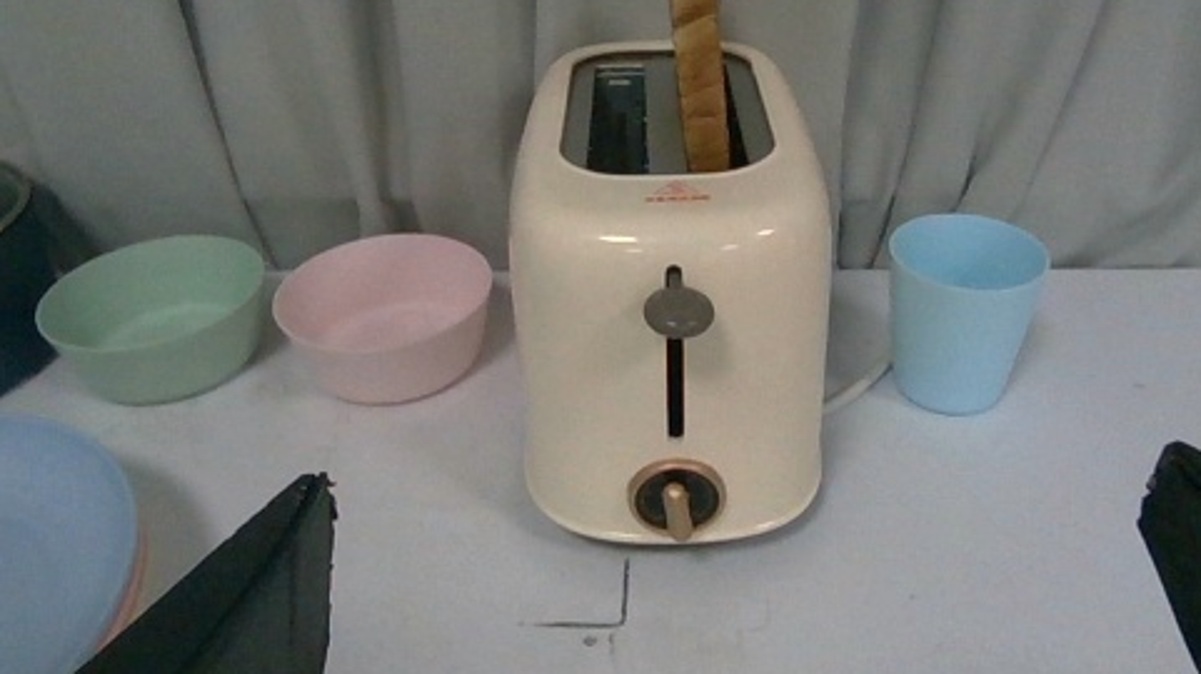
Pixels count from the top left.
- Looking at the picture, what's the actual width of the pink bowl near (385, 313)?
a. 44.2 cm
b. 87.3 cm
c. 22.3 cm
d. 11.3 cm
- d
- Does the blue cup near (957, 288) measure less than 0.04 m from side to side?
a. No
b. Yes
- a
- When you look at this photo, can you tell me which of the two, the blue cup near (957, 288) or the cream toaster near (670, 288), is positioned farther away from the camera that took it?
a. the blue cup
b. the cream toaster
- a
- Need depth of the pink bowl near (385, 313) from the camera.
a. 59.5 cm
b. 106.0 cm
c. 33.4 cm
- a
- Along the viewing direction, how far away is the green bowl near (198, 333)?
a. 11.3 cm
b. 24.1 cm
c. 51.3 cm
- c
